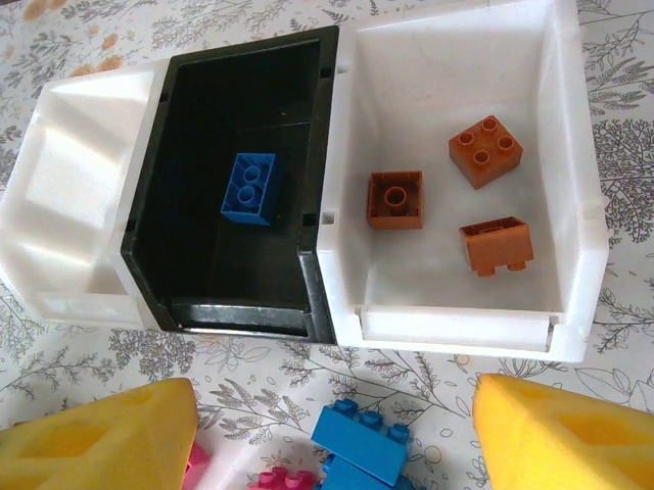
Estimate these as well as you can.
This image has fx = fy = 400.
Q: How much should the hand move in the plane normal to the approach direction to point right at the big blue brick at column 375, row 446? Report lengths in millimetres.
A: 22 millimeters to the right / 105 millimeters down
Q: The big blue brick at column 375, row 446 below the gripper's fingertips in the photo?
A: Yes
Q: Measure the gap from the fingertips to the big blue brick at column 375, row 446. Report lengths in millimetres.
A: About 127 millimeters
